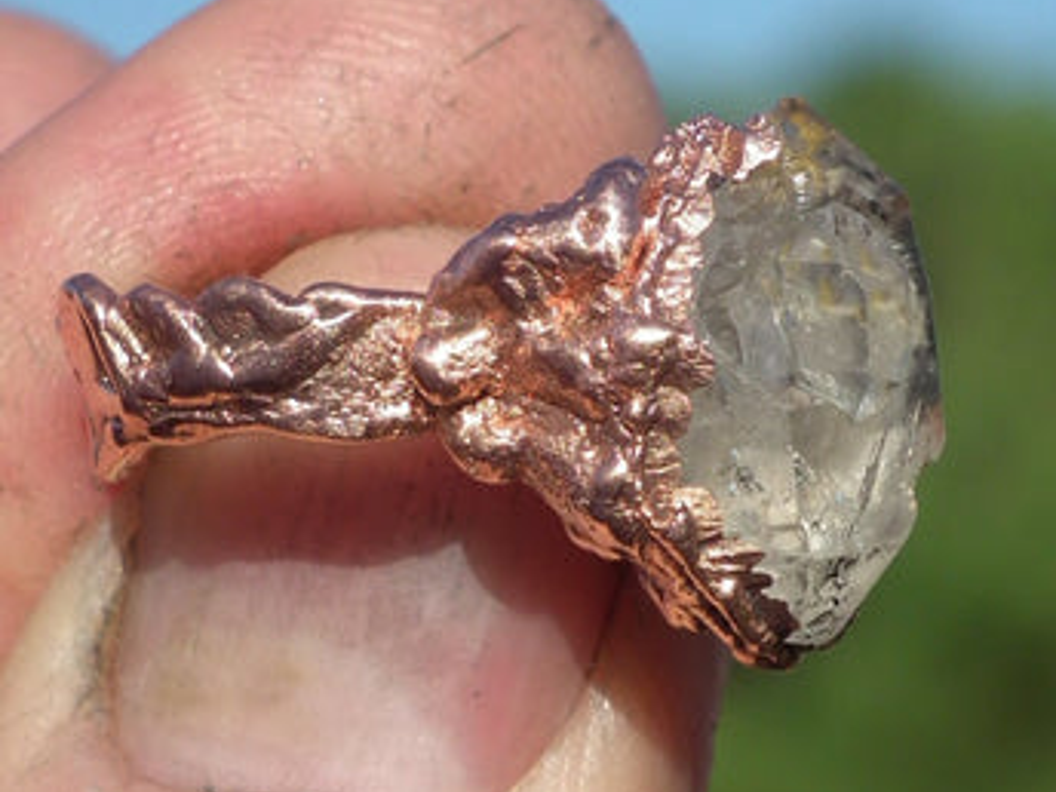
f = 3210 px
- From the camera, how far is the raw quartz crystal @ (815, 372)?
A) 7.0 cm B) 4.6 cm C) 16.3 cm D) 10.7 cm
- D)
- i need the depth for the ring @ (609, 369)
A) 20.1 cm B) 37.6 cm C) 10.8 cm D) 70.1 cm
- C)
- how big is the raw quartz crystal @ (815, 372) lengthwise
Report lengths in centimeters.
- 1.8 cm
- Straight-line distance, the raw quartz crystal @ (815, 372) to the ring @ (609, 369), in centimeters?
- 0.7 cm
